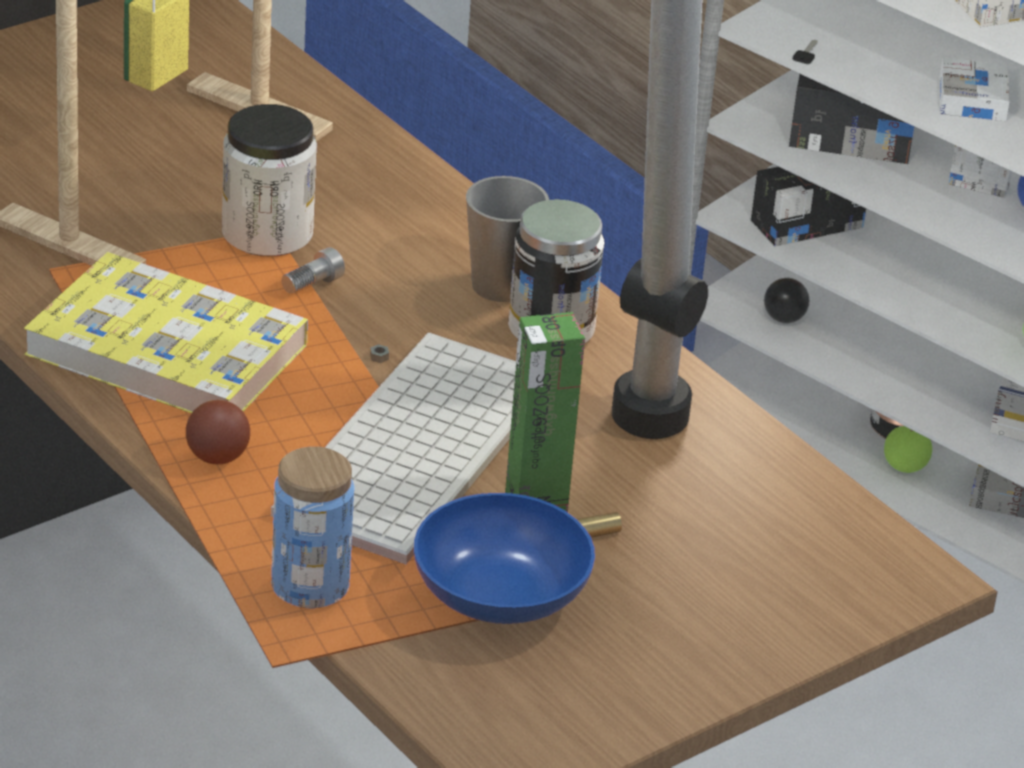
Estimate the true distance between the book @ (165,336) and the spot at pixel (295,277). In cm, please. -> That's roughly 16 centimetres.
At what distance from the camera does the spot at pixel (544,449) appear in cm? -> 281 centimetres or so.
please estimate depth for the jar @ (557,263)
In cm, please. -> The jar @ (557,263) sits about 300 centimetres away.
